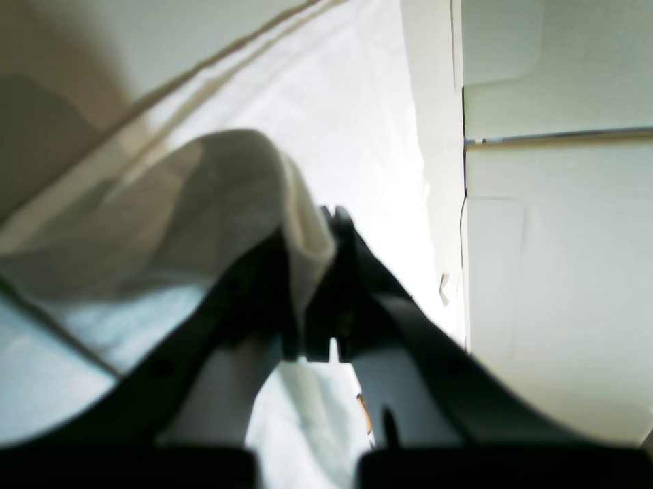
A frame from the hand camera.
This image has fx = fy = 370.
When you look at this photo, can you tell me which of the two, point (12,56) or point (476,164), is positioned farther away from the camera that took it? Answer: point (476,164)
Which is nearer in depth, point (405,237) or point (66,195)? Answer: point (66,195)
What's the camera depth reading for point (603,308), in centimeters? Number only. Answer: 64.4
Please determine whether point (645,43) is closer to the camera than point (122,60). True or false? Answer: false
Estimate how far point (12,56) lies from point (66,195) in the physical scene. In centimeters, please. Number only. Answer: 3.4
